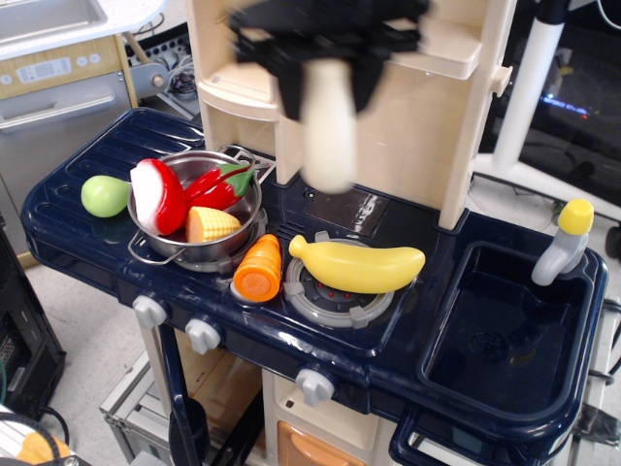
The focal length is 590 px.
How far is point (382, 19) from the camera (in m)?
0.295
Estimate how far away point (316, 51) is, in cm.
31.3
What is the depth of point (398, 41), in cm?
31.5
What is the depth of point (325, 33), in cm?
29.2
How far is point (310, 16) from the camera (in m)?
0.284
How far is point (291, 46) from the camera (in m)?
0.309
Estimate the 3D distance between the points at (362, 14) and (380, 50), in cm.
2.4
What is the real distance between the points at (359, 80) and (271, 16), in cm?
6.3
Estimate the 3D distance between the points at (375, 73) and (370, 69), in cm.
0.4
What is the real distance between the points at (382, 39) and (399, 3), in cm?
1.9
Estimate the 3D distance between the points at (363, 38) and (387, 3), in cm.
2.2
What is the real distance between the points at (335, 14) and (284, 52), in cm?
3.3
